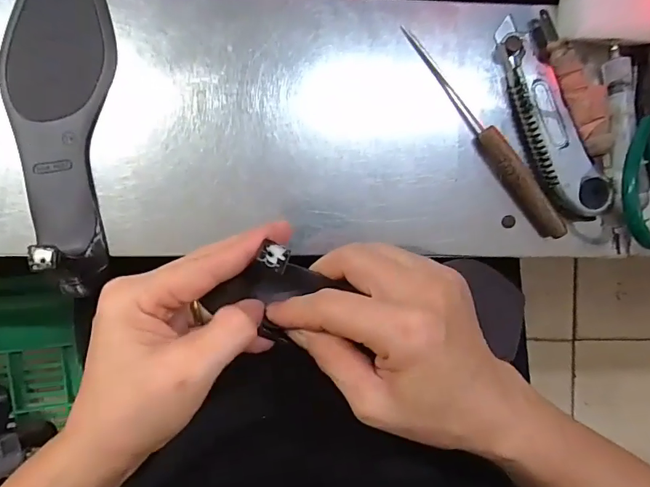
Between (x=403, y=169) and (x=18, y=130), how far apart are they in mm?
287

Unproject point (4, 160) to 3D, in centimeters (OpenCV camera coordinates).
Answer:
(-23.5, -6.1, 32.4)

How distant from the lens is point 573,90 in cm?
34.3

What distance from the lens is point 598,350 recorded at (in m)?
1.499

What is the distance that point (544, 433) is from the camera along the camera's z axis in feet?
0.744

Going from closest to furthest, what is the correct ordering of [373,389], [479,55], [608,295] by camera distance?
[373,389] → [479,55] → [608,295]

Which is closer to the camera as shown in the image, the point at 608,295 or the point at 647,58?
the point at 647,58

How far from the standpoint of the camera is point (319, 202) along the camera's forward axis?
349 mm

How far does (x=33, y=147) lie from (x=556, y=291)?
1237 millimetres

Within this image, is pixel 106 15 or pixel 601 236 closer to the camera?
pixel 106 15

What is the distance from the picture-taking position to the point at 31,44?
0.324 meters

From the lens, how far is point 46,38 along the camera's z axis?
1.063ft

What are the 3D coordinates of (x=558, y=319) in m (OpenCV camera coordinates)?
(0.636, 0.208, 1.216)

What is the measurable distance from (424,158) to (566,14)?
0.514ft

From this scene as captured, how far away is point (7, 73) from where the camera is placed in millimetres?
322

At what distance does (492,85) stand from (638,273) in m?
1.184

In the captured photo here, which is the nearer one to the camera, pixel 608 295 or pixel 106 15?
pixel 106 15

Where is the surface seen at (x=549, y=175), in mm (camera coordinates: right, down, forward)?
(174, -52, 347)

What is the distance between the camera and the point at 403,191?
0.354 metres

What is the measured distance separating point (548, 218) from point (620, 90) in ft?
0.365

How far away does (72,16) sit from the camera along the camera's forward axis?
1.064 feet

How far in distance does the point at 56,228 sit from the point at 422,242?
0.280 meters

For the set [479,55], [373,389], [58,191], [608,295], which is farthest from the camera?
[608,295]
